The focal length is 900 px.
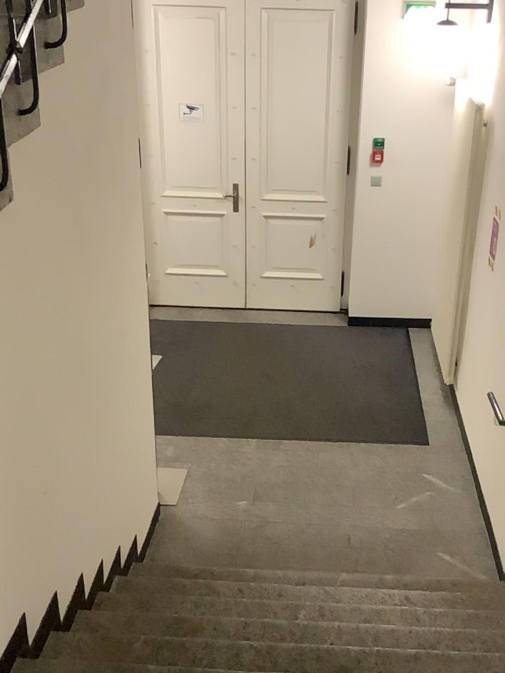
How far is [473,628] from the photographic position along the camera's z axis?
3447mm

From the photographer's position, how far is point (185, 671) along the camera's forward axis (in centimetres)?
283

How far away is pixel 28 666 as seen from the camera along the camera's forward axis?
2.84m

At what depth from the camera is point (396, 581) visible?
424cm

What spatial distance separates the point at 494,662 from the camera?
9.81 ft

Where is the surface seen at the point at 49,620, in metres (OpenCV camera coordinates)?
(-0.73, 1.02, 3.26)

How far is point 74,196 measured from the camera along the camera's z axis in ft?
10.9

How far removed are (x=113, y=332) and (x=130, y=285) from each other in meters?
0.36

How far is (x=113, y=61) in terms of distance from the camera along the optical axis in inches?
154

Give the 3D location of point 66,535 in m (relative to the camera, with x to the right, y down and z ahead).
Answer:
(-0.70, 0.75, 3.41)

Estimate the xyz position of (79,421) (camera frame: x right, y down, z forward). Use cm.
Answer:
(-68, 33, 355)

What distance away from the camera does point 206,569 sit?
4.42 meters

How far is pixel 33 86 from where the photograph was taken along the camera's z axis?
2.66 meters
